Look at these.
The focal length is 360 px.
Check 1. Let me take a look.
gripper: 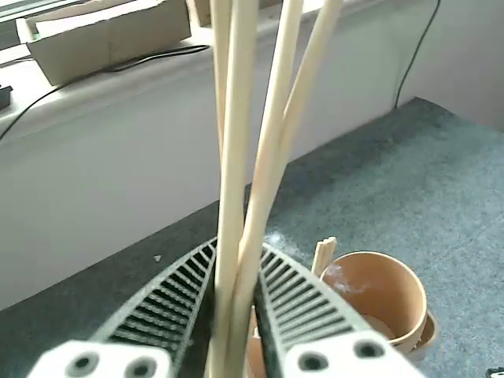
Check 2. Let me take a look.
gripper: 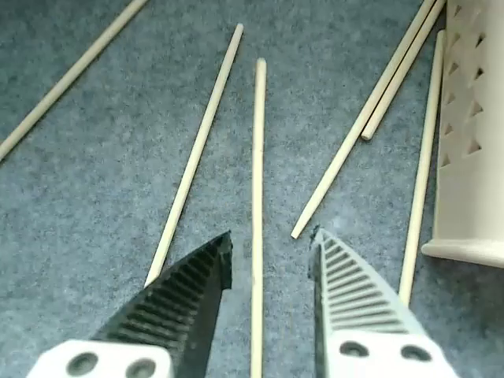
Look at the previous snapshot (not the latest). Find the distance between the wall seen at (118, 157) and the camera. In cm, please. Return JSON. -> {"result_cm": 52.3}
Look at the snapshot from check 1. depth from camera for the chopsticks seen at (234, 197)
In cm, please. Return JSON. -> {"result_cm": 10.4}
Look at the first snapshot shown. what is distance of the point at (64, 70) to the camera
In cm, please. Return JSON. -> {"result_cm": 41.7}
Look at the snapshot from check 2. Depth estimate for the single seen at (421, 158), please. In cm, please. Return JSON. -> {"result_cm": 23.7}
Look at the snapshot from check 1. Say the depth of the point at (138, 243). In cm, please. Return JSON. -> {"result_cm": 58.4}
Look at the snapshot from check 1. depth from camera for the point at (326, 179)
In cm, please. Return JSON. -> {"result_cm": 66.4}
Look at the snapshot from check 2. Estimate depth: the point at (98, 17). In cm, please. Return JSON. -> {"result_cm": 25.3}
